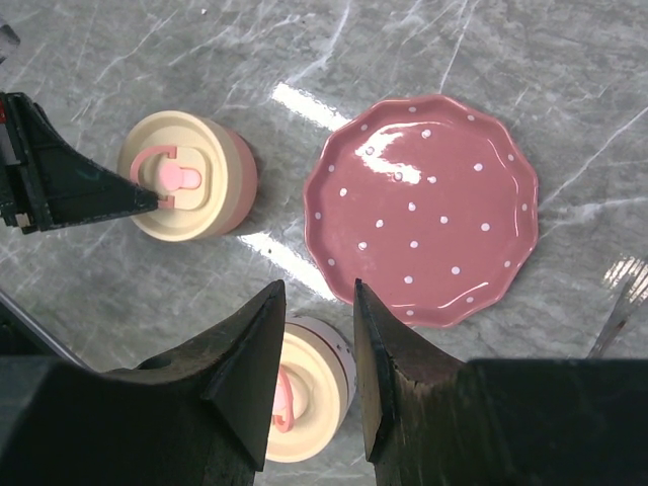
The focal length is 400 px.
1. Which has the lower depth value, point (316, 423) or point (298, 312)?
Pretty sure it's point (316, 423).
2. What's the distance from my viewpoint to the red dotted plate @ (424, 208)?
34.6 centimeters or so.
3. Please report the distance between the lens and the cup @ (308, 395).
About 33.1 centimeters.
4. If I'm looking through this camera, how far away is point (243, 403)?
8.9 centimeters, roughly.
5. Camera distance of point (37, 108)?
The camera is 30.2 centimeters from point (37, 108).
6. Does point (301, 288) appear closer to the camera than point (65, 270) in this picture? Answer yes or no.
Yes.
7. please estimate depth for point (33, 345)
50.3 centimeters or so.
